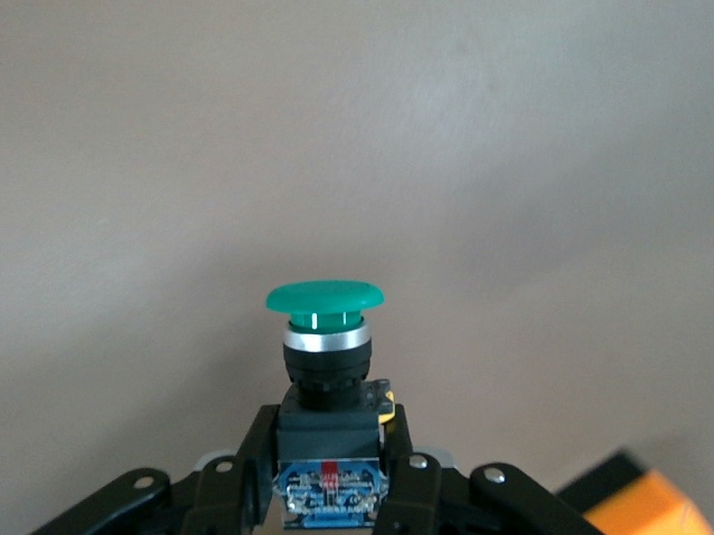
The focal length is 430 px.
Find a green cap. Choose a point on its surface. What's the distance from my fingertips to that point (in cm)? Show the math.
Where the fingertips would meet: at (331, 426), depth ≈ 16.4 cm
Green cap: at (325, 295), depth ≈ 13.8 cm
Forward = object depth - fingertip depth = 13.8 - 16.4 = -2.6 cm
Right of the fingertips ≈ 0.0 cm
Down from the fingertips ≈ -5.1 cm
Distance = sqrt(forward^2 + right^2 + down^2) = sqrt((-2.6)^2 + 0.0^2 + (-5.1)^2) = 5.7 cm
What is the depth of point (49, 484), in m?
0.32
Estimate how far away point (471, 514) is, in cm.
10.3
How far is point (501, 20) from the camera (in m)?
0.28
